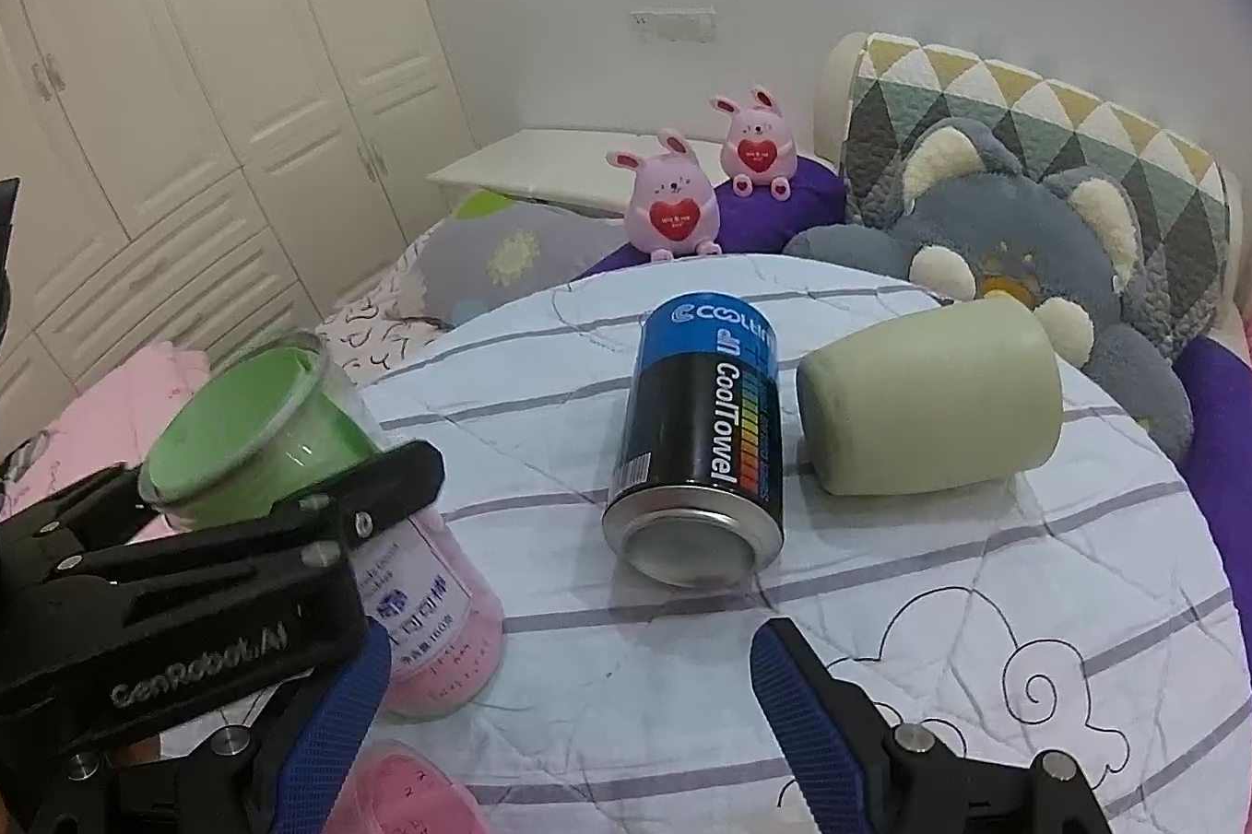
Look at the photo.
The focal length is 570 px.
- If the dark can @ (693, 514) were turned to face away from the grey plush bear @ (980, 240), which way would it face in the image, right or left?
A) right
B) left
- B
- Would the right arm have the shorter reach to the grey plush bear @ (980, 240), if arms stood at the photo's left and right edges?
A) yes
B) no
- A
- Would a line sliding down from the top of the photo reach the dark can @ (693, 514) before the grey plush bear @ (980, 240)?
A) yes
B) no
- B
- If the lens is focused on the grey plush bear @ (980, 240), should I tell the photographer to turn the focus farther or nearer to sharpen the dark can @ (693, 514)?
A) farther
B) nearer
- B
